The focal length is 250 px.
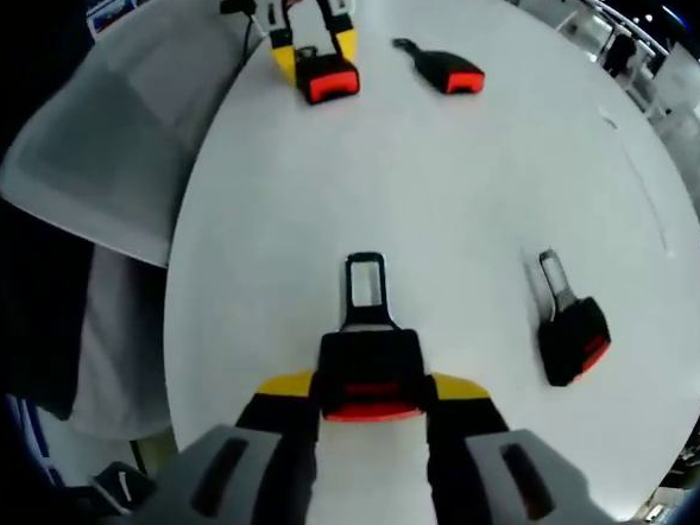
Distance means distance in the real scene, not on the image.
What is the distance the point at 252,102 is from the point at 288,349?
0.23 meters

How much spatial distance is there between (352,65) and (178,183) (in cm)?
18.6

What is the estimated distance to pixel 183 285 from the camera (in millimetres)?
147

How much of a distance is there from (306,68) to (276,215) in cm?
14.6

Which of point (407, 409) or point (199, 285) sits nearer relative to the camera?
point (407, 409)

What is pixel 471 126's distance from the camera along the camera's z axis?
0.585ft

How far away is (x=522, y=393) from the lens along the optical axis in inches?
4.42

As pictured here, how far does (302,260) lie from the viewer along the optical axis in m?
0.15

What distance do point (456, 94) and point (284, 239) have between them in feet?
0.71

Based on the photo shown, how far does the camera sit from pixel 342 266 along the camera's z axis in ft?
0.47

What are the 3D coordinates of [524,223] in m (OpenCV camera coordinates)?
(0.124, -0.028, 0.147)

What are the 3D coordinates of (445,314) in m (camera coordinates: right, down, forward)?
(0.053, 0.029, 0.133)

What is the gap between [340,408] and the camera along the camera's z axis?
102 millimetres

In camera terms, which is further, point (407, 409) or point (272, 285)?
point (272, 285)

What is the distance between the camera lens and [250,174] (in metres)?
0.17

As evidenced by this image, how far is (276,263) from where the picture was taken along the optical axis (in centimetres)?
14.8

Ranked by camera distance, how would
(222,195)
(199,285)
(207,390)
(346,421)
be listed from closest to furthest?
1. (346,421)
2. (207,390)
3. (199,285)
4. (222,195)

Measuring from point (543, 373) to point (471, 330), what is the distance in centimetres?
6.5

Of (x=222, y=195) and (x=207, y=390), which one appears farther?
(x=222, y=195)

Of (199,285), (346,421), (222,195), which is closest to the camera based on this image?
(346,421)

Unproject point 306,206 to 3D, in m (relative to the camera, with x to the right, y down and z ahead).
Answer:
(-0.029, -0.037, 0.159)

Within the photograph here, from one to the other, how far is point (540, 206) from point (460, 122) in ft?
0.32

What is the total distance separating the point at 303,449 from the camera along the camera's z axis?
2.46 inches
